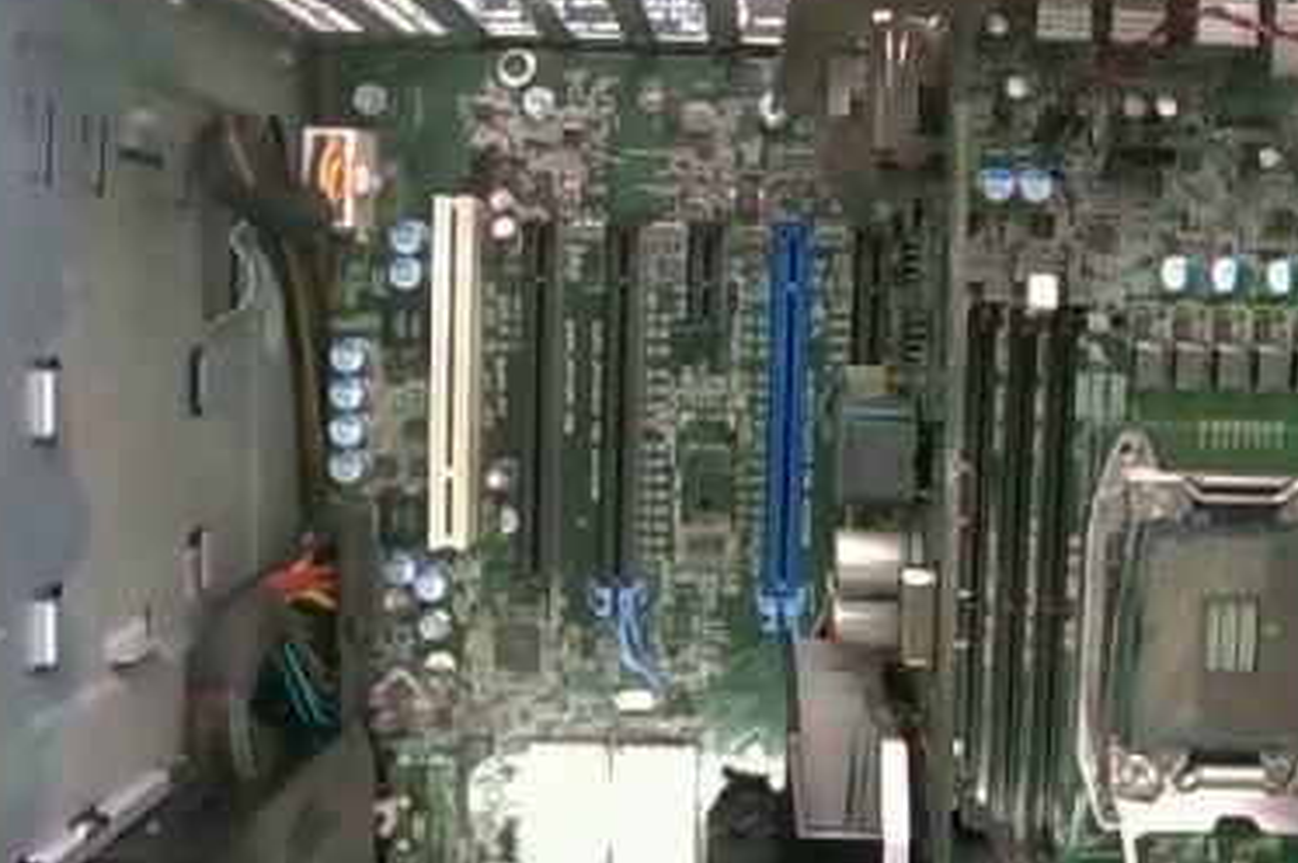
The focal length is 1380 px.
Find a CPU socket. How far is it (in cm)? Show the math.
Pixel: (1230, 586)
Endpoints: (1229, 819), (1241, 475)
Apparent size = √((1241 − 1229)² + (819 − 475)²) = 344 px
True size ≈ 8.7 cm
Depth = focal length × true size ÷ apparent size = 1380 × 8.7 ÷ 344 = 34.9 cm
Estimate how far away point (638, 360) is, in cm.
34.2
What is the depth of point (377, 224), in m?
0.340
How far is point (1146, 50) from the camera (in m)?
0.332
